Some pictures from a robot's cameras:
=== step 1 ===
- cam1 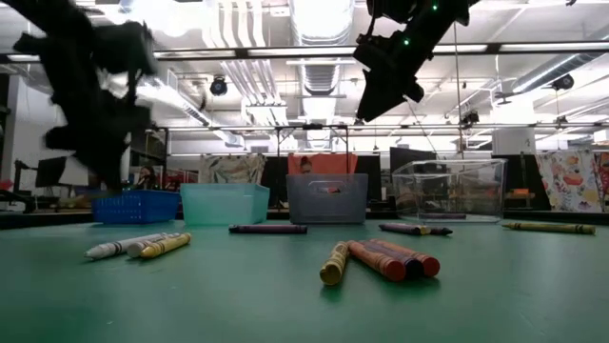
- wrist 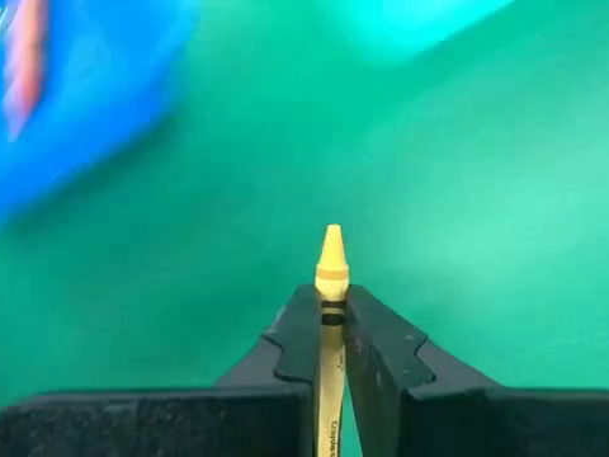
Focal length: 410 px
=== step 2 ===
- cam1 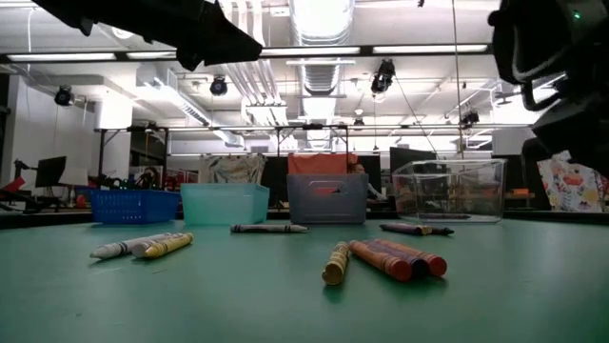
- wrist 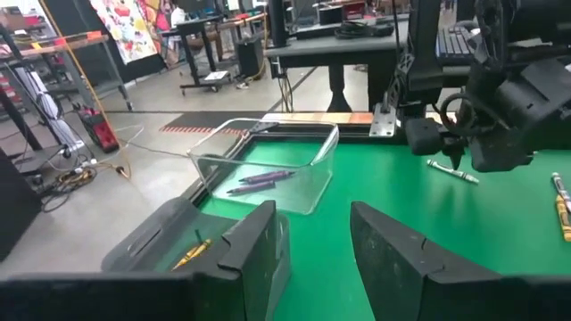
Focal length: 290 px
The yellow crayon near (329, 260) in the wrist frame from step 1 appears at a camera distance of 10.1 cm.
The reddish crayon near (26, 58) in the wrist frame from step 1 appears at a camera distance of 16.0 cm.
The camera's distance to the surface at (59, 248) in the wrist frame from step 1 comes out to 15.8 cm.
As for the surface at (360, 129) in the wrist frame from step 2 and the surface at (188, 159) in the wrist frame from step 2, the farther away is the surface at (188, 159) in the wrist frame from step 2.
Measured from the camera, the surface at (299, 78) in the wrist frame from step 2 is 403.8 cm away.
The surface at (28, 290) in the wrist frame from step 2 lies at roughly 3.5 cm from the camera.
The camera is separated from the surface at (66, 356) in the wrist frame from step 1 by 15.5 cm.
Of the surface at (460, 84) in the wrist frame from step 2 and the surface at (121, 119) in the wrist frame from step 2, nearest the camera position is the surface at (460, 84) in the wrist frame from step 2.
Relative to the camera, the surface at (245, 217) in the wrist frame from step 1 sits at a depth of 16.2 cm.
